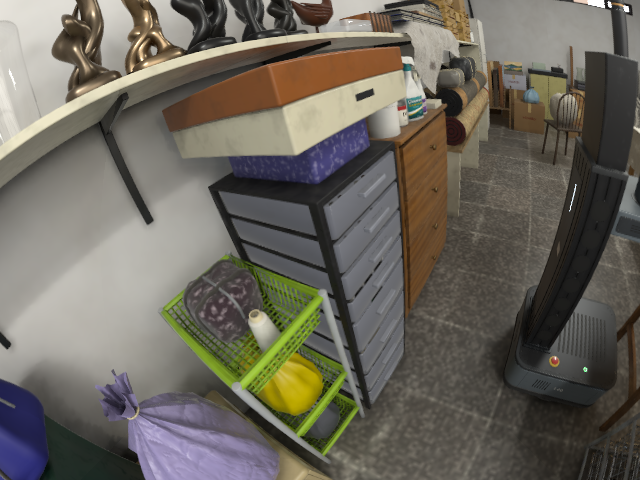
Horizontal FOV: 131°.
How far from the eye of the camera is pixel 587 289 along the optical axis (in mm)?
1113

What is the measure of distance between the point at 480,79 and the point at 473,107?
0.682 m

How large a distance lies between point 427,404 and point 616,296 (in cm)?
138.4

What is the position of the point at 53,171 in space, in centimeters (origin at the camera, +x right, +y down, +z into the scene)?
(-62.7, -16.1, 43.0)

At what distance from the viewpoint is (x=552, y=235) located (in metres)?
1.542

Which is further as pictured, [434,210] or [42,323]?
[434,210]

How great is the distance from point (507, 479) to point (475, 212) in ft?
6.070

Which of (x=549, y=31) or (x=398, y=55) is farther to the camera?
(x=549, y=31)

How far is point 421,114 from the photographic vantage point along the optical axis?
1019mm

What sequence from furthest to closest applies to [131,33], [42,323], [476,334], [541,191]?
[541,191], [476,334], [42,323], [131,33]

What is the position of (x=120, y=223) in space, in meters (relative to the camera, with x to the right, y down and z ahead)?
(-0.525, -0.043, 0.605)

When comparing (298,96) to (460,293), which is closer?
(298,96)

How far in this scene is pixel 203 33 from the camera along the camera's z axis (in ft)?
1.455

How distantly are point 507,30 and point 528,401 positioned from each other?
19.160 feet

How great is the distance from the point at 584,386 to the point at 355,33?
4.769 ft

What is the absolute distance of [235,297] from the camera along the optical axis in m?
0.553

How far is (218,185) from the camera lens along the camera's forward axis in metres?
0.679

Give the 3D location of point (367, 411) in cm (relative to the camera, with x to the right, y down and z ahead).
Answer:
(20.5, 74.0, 103.9)

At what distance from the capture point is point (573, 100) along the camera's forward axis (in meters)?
1.863

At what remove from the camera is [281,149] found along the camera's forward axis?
0.392 metres

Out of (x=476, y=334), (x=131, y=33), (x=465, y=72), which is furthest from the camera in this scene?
(x=465, y=72)

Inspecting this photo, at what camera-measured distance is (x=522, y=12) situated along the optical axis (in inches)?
113.91

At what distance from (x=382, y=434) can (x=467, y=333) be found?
2.119 feet
